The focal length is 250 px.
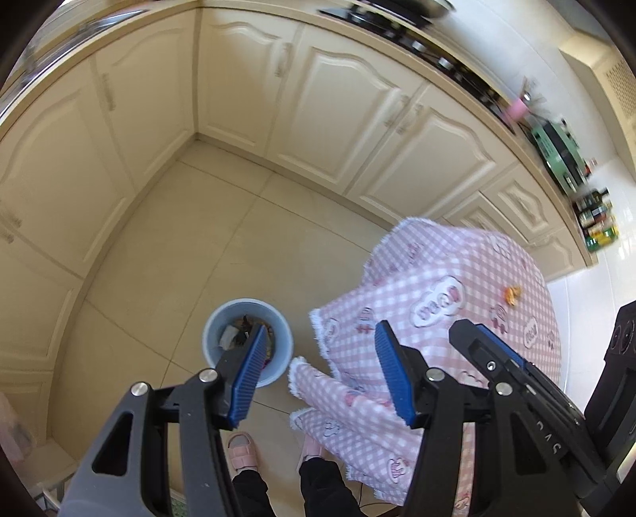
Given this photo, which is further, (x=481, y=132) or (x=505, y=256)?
(x=481, y=132)

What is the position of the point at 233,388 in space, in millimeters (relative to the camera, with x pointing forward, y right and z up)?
(73, -30, -42)

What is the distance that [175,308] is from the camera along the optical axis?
0.79 metres

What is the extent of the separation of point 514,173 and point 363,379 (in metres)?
0.83

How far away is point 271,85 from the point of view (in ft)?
2.23

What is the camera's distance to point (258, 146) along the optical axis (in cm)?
97.9

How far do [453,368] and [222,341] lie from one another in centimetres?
73.0

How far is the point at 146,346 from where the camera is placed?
2.316 feet

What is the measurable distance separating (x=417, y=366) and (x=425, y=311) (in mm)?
256

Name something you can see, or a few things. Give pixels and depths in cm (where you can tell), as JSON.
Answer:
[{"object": "light blue trash bin", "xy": [223, 320]}, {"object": "green appliance", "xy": [557, 153]}, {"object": "pink checked tablecloth", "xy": [456, 262], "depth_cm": 33.4}, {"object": "small orange candy wrapper", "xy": [511, 294], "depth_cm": 34.9}]

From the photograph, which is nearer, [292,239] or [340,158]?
[340,158]

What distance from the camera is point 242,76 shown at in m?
0.66

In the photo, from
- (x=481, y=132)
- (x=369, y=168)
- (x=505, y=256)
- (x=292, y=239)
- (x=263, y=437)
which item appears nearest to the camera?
(x=505, y=256)

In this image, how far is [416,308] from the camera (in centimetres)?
33.2

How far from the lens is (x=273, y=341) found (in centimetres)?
76.9

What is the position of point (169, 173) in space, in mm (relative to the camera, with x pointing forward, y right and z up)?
(944, -720, 438)

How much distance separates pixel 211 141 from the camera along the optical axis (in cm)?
103.5

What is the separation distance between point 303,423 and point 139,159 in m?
1.09
